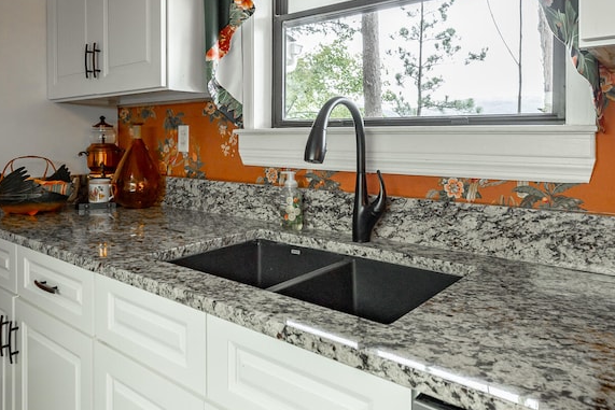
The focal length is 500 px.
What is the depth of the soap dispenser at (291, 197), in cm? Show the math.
Edges: (291, 170), (292, 230)
Real size ≈ 19.9 cm
Size in the image = √((292 − 291)² + (230 − 170)²) = 60 px
Depth = focal length × real size ÷ size in the image = 500 × 19.9 ÷ 60 = 165.8 cm
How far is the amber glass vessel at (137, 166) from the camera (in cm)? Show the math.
Edges: (132, 125), (143, 209)
Real size ≈ 36.6 cm
Size in the image = √((143 − 132)² + (209 − 125)²) = 85 px
Depth = focal length × real size ÷ size in the image = 500 × 36.6 ÷ 85 = 215.3 cm
